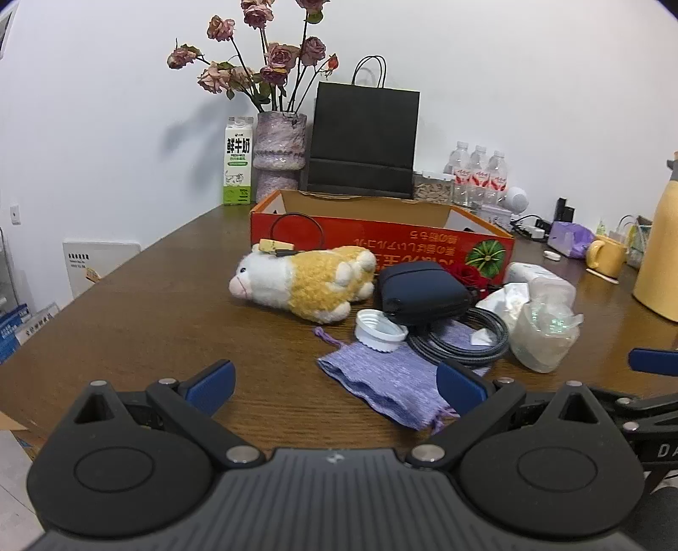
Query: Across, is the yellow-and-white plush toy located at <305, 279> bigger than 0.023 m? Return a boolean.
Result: true
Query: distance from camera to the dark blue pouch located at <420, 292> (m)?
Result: around 0.244 m
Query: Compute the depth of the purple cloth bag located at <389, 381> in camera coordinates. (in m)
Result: around 0.196 m
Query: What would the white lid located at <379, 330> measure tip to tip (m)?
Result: around 0.041 m
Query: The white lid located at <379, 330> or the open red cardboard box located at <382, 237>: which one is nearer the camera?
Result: the white lid
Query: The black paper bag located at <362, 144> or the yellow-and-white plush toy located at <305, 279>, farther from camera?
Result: the black paper bag
